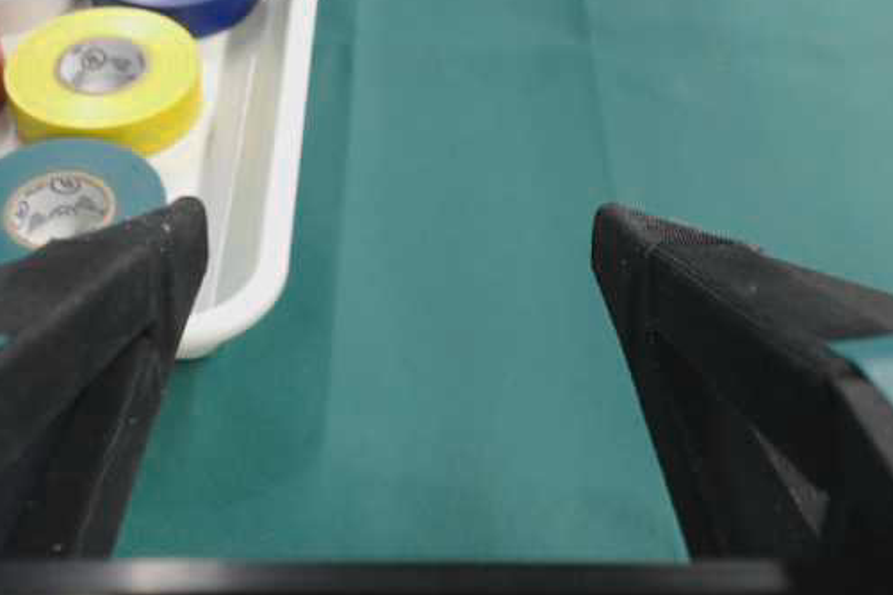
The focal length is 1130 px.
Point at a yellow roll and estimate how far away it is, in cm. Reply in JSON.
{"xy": [113, 75], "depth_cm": 46.8}
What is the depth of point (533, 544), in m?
0.326
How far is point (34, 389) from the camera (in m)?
0.107
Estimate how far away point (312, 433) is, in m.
0.351
